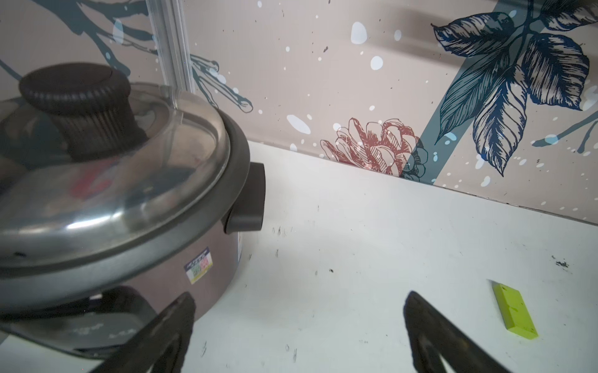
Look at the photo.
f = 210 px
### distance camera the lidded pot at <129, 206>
The depth at the lidded pot at <129, 206> is 11 cm.

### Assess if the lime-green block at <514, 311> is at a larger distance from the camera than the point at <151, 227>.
yes

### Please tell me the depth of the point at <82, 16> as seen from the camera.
By my estimate, the point at <82, 16> is 27 cm from the camera.

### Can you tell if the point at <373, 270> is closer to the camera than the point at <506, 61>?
yes

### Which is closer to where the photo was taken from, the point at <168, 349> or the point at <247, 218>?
Comparing the point at <168, 349> and the point at <247, 218>, the smaller distance from the camera belongs to the point at <168, 349>.

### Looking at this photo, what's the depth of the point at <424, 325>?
The photo places the point at <424, 325> at a depth of 8 cm.

